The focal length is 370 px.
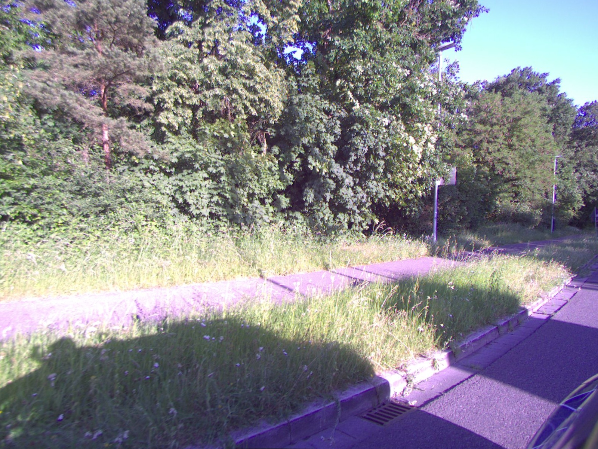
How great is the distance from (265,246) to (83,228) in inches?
173

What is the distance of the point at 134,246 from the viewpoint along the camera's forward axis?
299 inches

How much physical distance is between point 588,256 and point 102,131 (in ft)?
62.1

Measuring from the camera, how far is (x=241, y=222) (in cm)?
1062

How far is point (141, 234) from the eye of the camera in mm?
8197

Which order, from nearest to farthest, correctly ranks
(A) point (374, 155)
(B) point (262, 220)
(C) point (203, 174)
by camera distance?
(C) point (203, 174), (B) point (262, 220), (A) point (374, 155)

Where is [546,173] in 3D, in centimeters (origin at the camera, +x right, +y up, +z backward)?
(2421, 483, -3804)

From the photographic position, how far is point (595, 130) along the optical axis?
2350 inches

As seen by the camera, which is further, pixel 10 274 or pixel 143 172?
pixel 143 172

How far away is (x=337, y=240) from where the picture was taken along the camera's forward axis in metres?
13.1

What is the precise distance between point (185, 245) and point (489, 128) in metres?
36.0

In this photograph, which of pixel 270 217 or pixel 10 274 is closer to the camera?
pixel 10 274

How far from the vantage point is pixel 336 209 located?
13.9 metres

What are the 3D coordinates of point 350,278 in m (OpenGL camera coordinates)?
(1.17, -1.20, -8.73)

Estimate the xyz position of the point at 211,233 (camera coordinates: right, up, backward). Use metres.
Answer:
(-2.15, -0.20, -8.92)

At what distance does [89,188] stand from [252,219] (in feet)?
14.1

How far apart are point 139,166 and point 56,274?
16.0ft

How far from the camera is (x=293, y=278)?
27.1 feet

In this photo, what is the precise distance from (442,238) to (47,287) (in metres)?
14.7

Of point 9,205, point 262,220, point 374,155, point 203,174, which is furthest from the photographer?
point 374,155

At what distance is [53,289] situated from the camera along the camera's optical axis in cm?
569

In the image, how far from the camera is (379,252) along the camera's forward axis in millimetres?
12226
